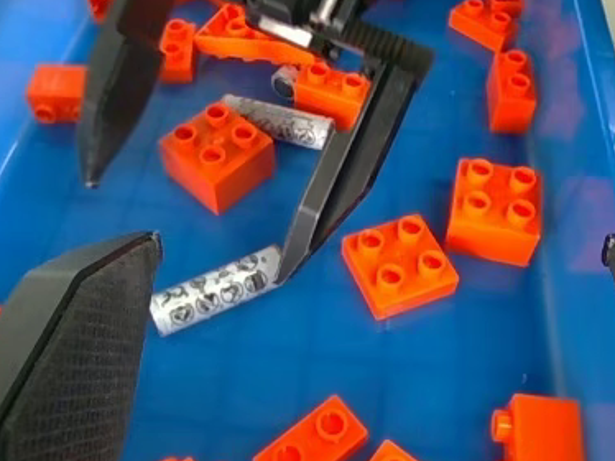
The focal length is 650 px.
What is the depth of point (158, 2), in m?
0.21
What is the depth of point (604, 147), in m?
0.19
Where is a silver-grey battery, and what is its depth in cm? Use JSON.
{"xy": [242, 280], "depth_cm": 21.6}
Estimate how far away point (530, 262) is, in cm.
22.7
